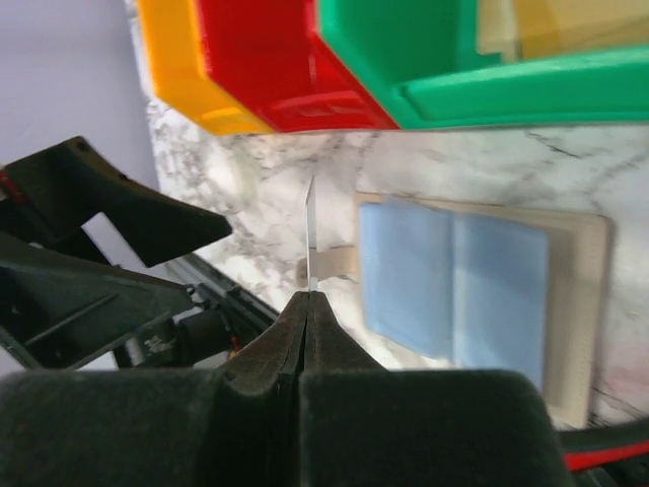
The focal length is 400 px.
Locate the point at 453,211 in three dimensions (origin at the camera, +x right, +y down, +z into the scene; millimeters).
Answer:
(71, -19, 222)

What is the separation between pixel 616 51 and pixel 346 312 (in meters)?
0.26

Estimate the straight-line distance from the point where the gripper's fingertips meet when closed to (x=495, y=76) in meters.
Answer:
0.10

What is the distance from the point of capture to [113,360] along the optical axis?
0.46 meters

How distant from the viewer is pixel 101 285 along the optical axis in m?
0.19

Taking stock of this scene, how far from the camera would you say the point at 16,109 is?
0.58 metres

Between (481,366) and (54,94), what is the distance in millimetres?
701

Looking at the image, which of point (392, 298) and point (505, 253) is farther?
point (392, 298)

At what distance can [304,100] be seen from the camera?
231mm

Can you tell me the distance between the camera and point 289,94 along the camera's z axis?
0.28m

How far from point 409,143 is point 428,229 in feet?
0.17

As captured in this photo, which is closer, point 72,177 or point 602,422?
point 602,422

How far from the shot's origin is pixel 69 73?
0.61 metres

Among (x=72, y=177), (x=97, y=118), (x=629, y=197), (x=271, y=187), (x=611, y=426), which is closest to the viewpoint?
(x=629, y=197)

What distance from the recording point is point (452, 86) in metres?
0.15

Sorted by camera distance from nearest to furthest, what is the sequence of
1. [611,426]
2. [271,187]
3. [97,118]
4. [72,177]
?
[611,426] < [72,177] < [271,187] < [97,118]

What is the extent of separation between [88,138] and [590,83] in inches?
28.24

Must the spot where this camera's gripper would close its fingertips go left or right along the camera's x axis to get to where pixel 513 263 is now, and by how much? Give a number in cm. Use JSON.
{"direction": "right", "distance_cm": 10.0}

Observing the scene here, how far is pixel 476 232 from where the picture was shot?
0.21 metres

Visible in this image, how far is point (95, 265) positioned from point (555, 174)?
21.9 cm

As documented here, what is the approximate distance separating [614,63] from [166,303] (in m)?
0.20

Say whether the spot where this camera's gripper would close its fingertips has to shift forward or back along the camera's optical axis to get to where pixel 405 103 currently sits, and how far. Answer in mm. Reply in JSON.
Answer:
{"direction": "forward", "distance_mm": 24}

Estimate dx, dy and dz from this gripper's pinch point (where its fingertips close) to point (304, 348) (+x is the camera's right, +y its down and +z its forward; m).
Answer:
(0.001, 0.003, -0.059)

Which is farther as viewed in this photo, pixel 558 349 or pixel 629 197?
pixel 558 349

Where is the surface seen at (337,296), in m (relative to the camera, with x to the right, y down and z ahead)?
(0.008, 0.043, 0.338)

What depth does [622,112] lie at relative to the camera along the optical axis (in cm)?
12.4

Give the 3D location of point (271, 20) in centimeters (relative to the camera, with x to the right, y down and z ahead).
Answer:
(-3.6, -14.6, 25.7)
